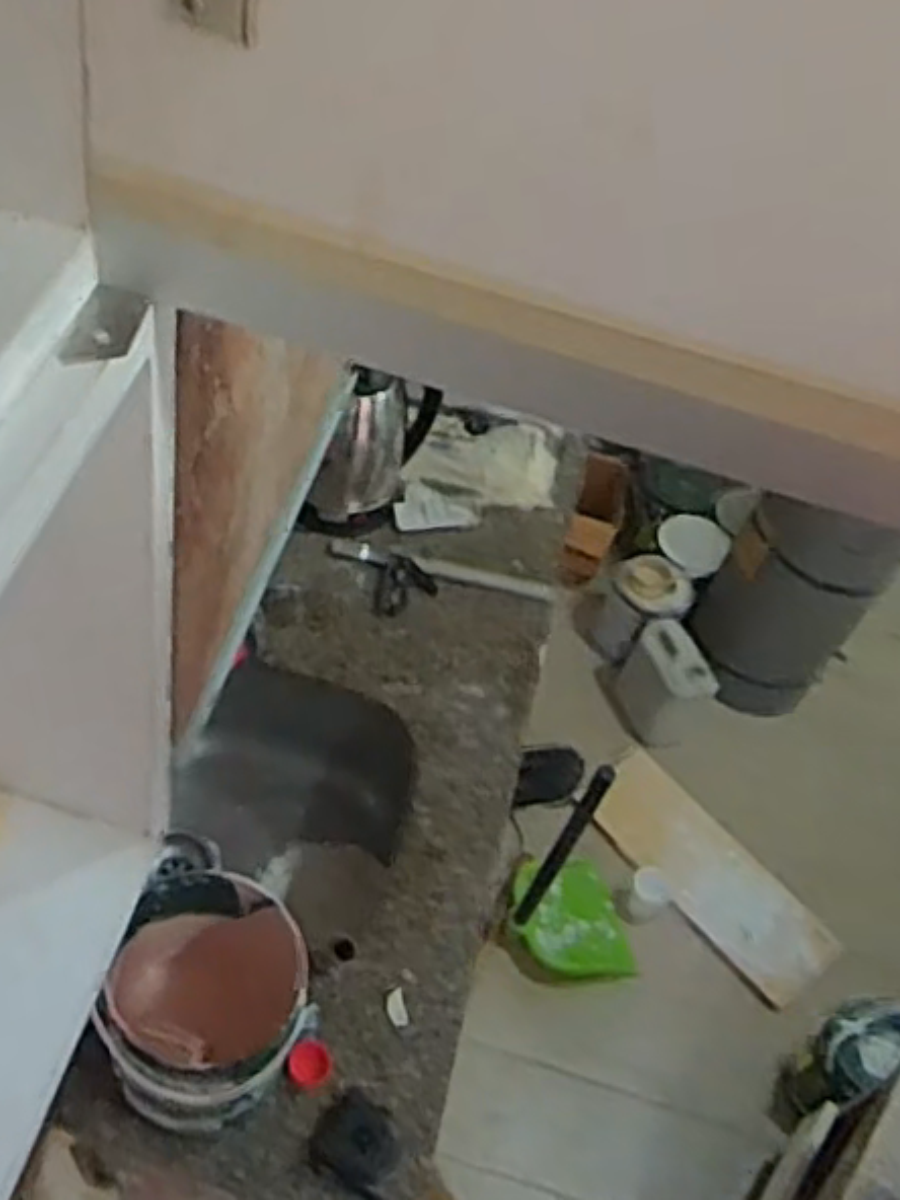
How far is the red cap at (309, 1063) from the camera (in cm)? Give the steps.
Endpoints: (310, 1037), (310, 1090)
True size ~ 5.1 cm
Size in pixels = 1090 - 1037 = 53 px
Focal length ~ 1180 px
Depth = focal length * true size / size in pixels = 1180 * 5.1 / 53 = 113.5 cm
